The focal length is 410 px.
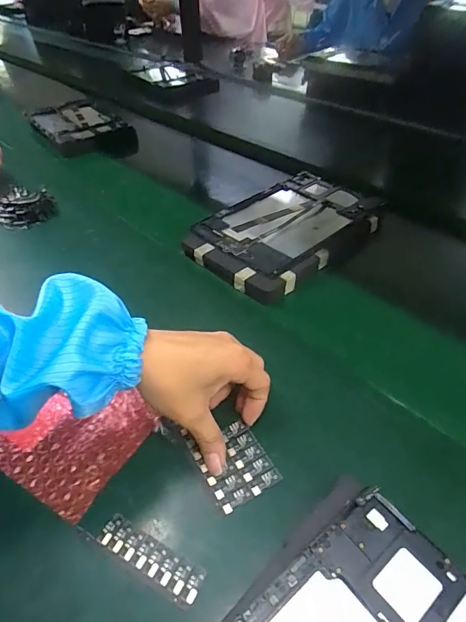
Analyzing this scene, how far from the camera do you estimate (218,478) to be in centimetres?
31.7

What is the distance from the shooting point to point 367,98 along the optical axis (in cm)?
92.8

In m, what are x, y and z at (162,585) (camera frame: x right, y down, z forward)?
(-0.045, 0.178, 0.268)

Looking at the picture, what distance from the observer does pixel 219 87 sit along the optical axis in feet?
3.53

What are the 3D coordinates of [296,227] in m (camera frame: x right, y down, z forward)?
(0.083, -0.110, 0.545)

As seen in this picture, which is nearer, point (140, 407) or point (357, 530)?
point (357, 530)

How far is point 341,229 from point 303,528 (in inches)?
14.77

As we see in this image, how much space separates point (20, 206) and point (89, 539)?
1.587 feet

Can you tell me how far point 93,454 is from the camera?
329 mm

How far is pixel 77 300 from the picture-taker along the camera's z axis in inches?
11.40

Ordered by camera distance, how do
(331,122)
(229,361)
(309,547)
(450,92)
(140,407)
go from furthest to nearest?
(331,122)
(450,92)
(140,407)
(229,361)
(309,547)

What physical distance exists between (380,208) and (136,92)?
76.7cm

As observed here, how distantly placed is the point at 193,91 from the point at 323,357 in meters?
0.92

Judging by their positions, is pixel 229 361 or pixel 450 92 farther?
pixel 450 92

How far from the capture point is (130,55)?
4.819 feet

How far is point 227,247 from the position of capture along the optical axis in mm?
505

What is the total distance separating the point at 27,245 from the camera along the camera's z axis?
58.1cm

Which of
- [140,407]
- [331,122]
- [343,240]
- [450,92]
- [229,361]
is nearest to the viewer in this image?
[229,361]

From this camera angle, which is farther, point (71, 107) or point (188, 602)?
point (71, 107)

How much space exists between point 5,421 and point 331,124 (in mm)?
938

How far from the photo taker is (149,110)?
3.272ft

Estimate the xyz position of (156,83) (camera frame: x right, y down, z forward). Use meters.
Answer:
(-0.198, -0.591, 1.077)

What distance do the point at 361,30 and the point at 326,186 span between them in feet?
3.15
